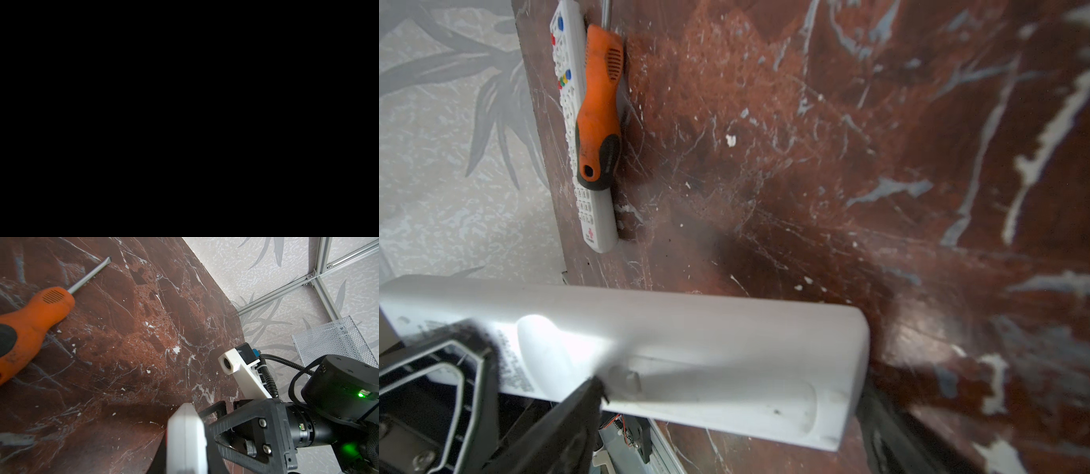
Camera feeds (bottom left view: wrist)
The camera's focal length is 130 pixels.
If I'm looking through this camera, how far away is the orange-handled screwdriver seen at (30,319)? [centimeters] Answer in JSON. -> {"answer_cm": 9.7}
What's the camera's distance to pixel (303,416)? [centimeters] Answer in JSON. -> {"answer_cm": 16.2}
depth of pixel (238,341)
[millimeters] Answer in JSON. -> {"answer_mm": 624}
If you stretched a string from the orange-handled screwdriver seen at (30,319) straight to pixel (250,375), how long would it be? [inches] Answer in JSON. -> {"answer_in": 8.6}
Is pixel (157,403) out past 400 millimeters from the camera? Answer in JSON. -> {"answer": false}
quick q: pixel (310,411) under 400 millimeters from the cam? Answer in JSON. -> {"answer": true}
